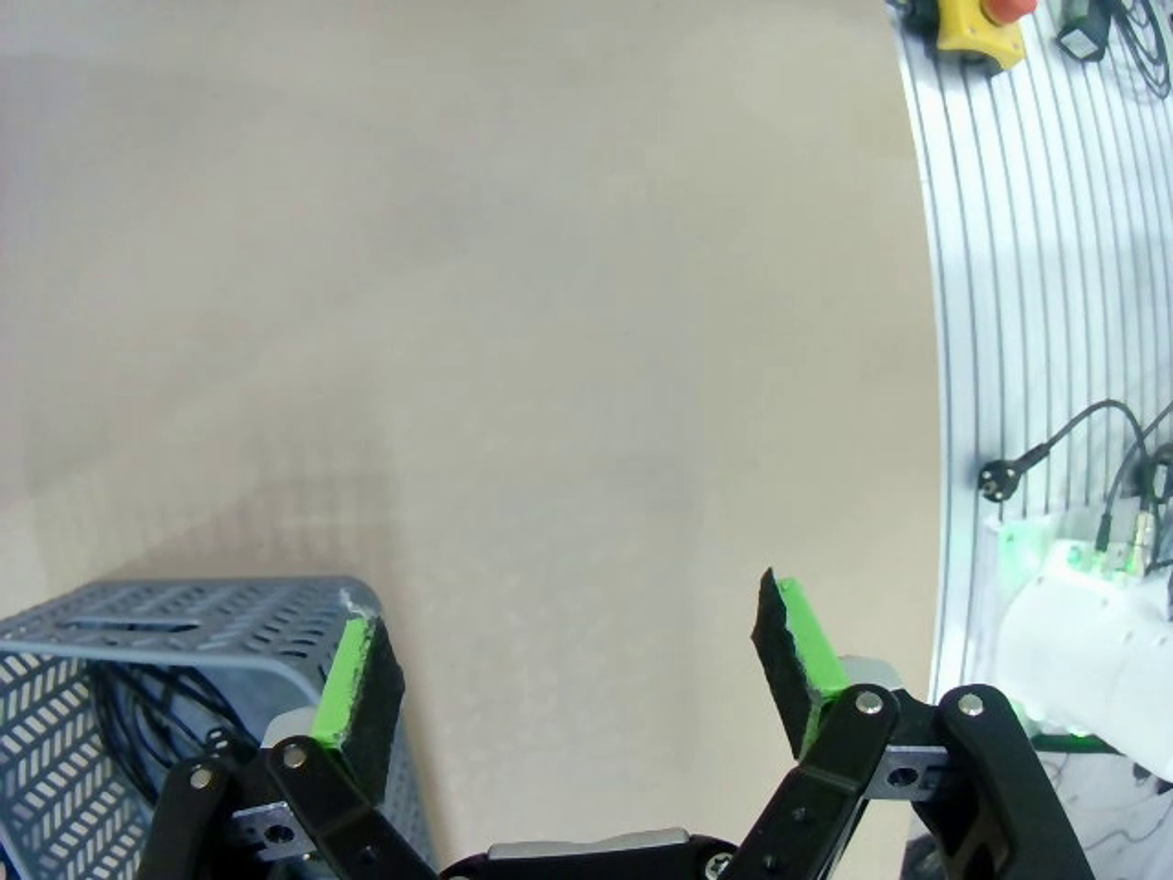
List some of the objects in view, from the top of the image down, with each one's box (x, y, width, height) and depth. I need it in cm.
- black cable: [979, 398, 165, 106], 47.1 cm
- black cable: [1142, 442, 31, 132], 47.2 cm
- black power plug: [979, 444, 71, 60], 47.1 cm
- gray plastic basket: [0, 578, 431, 302], 27.3 cm
- black cable: [88, 662, 170, 143], 31.6 cm

